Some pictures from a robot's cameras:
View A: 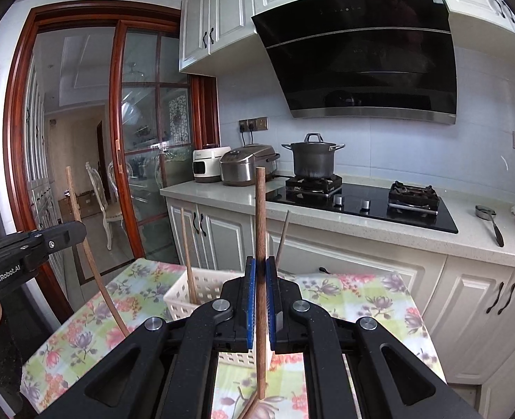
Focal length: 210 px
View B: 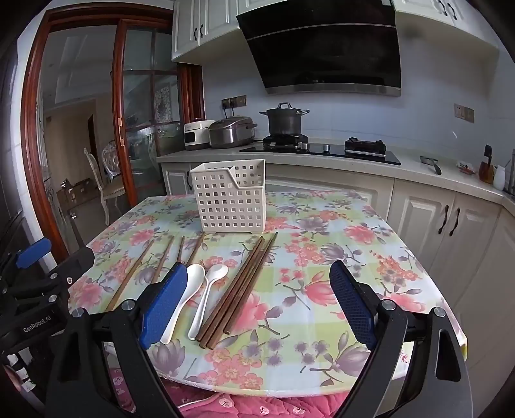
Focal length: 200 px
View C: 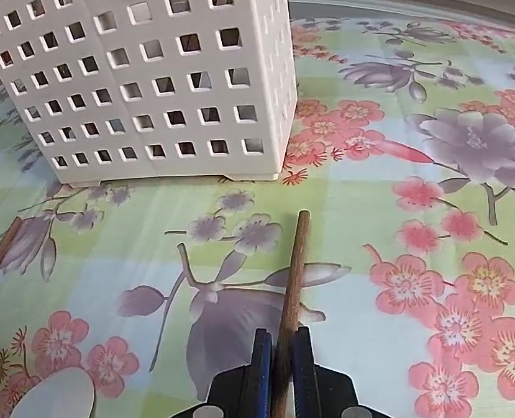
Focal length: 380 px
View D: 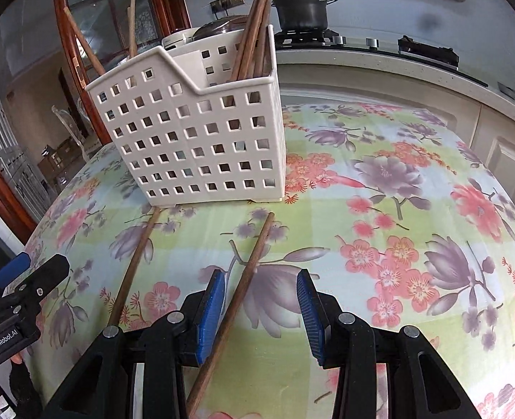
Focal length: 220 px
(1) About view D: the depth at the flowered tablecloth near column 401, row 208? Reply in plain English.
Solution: Measured from the camera, the flowered tablecloth near column 401, row 208 is 0.6 feet away.
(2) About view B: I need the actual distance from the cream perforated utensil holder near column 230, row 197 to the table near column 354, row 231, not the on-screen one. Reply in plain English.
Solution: The real-world distance between the cream perforated utensil holder near column 230, row 197 and the table near column 354, row 231 is approximately 0.9 feet.
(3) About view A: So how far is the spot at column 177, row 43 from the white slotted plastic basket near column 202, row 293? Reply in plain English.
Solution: The distance from the spot at column 177, row 43 to the white slotted plastic basket near column 202, row 293 is 6.2 feet.
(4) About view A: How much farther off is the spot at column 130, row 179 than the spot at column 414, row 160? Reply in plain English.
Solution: Seen from the camera, the spot at column 130, row 179 lies further off than the spot at column 414, row 160 by about 1.4 feet.
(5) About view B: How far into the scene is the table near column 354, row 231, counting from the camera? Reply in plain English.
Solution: The table near column 354, row 231 is at a depth of 1.4 feet.
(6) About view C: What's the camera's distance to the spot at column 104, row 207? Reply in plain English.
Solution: The image puts the spot at column 104, row 207 at a depth of 0.7 feet.
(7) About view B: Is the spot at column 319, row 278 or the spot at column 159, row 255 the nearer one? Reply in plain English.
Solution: Depth-wise, of the spot at column 319, row 278 and the spot at column 159, row 255, the nearer is the spot at column 319, row 278.
